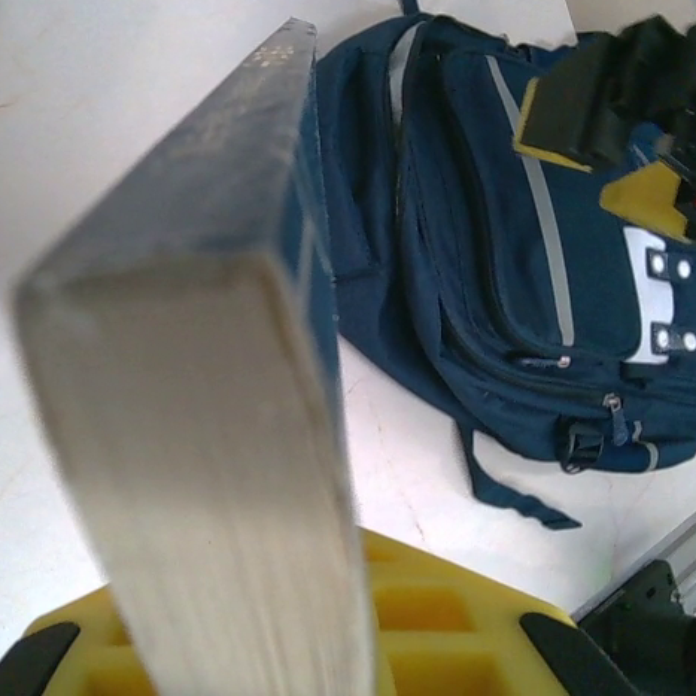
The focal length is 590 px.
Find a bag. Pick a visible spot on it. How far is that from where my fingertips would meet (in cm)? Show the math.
Where the fingertips would meet: pixel (299, 555), depth ≈ 9.4 cm
Bag: pixel (579, 337), depth ≈ 37.8 cm
Forward = object depth - fingertip depth = 37.8 - 9.4 = 28.4 cm
Right of the fingertips ≈ 18.6 cm
Down from the fingertips ≈ -3.5 cm
Distance = √(forward² + right² + down²) = √(28.4² + 18.6² + (-3.5)²) = 34.1 cm
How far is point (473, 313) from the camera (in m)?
0.365
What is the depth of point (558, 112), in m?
0.277
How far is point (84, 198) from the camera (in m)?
0.321
